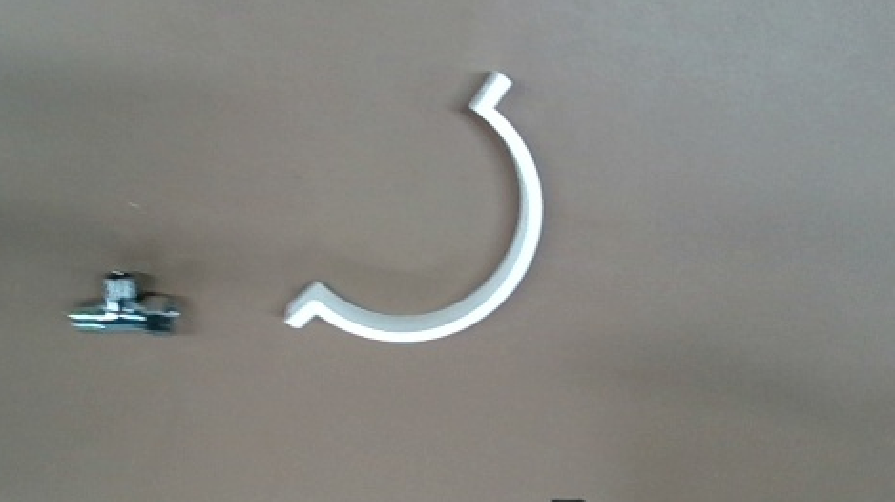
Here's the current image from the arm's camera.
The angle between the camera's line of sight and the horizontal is 71 deg.
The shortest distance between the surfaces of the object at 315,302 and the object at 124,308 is 6.7 centimeters.
